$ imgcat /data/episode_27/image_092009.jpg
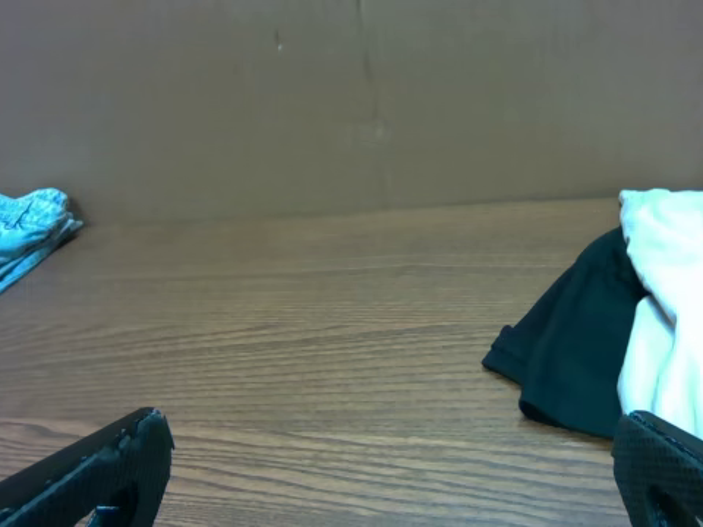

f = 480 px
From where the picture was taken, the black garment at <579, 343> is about 0.33 meters away.
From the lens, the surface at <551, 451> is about 0.28 meters away.
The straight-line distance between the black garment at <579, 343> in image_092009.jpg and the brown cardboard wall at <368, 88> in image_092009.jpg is 0.38 meters.
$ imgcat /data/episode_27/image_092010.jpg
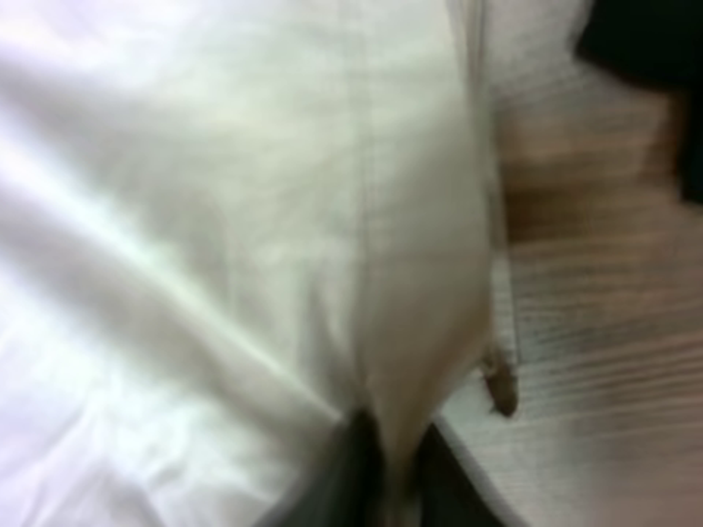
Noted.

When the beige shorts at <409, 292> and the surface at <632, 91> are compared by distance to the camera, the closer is the surface at <632, 91>.
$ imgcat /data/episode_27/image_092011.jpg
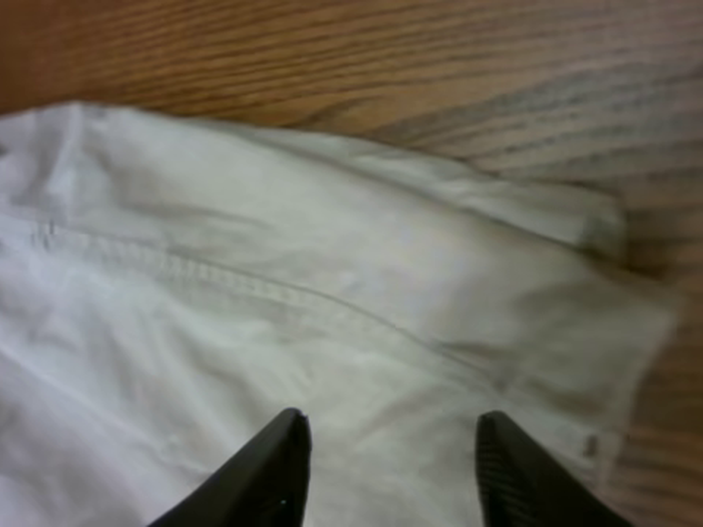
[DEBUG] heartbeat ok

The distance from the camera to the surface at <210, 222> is 0.22 meters.
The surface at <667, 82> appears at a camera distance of 0.14 meters.
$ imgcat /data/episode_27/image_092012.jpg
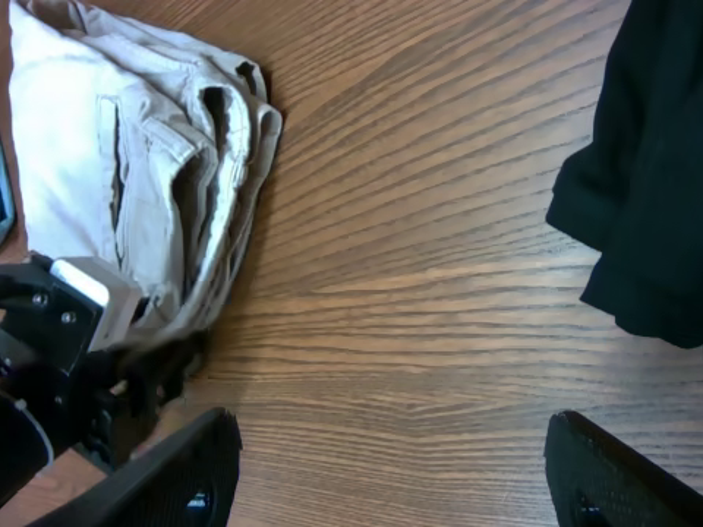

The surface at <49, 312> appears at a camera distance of 0.26 meters.
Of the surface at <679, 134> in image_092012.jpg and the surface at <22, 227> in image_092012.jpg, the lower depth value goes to the surface at <679, 134> in image_092012.jpg.
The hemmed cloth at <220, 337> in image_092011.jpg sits 0.22 meters from the camera.
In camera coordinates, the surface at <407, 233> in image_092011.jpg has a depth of 0.18 meters.
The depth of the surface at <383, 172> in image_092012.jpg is 0.27 meters.
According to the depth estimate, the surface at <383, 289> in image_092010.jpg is 0.17 meters from the camera.
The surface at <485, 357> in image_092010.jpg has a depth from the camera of 0.17 meters.
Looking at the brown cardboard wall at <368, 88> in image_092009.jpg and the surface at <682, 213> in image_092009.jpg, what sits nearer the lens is the surface at <682, 213> in image_092009.jpg.
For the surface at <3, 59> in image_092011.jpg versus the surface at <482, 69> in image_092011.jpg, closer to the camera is the surface at <482, 69> in image_092011.jpg.
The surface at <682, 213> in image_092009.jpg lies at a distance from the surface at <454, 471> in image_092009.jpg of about 0.32 meters.
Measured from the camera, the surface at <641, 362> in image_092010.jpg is 0.15 meters away.
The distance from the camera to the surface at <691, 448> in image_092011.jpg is 0.15 meters.
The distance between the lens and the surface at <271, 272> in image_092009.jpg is 0.54 meters.
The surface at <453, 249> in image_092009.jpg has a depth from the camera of 0.52 meters.
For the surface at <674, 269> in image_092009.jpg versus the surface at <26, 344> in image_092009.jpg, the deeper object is the surface at <26, 344> in image_092009.jpg.
